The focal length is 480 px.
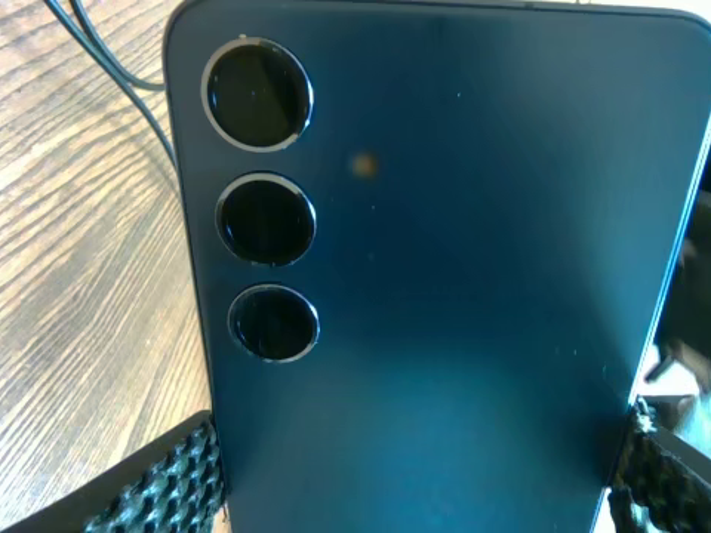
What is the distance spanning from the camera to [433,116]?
6.6 centimetres

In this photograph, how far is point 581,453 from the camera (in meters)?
0.09

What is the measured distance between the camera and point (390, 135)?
68 millimetres

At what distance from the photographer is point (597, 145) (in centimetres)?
6.6

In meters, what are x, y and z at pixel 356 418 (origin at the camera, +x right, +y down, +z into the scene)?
(0.000, 0.027, 0.086)

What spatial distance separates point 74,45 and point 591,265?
0.31m

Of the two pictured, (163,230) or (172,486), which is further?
(163,230)

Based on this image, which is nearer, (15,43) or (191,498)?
(191,498)

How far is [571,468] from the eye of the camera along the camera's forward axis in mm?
87

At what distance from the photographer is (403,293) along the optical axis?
7.6 centimetres

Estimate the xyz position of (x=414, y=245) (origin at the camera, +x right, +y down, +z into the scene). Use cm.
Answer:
(0.9, -0.3, 7.3)

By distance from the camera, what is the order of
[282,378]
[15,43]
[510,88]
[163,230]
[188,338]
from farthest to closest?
[188,338] → [163,230] → [15,43] → [282,378] → [510,88]

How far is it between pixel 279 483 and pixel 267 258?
0.05 m

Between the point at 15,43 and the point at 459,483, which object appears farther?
the point at 15,43

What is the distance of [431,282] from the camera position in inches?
2.95

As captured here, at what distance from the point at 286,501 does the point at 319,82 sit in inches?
3.03

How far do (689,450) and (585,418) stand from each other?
0.02 metres

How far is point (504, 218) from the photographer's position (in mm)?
71

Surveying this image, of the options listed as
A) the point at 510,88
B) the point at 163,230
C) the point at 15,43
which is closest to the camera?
the point at 510,88

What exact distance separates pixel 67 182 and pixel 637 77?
0.933ft

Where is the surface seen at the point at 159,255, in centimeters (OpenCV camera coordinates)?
(-13.8, -0.8, 35.5)

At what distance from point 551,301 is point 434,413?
1.12 inches

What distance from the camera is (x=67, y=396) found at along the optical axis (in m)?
0.27
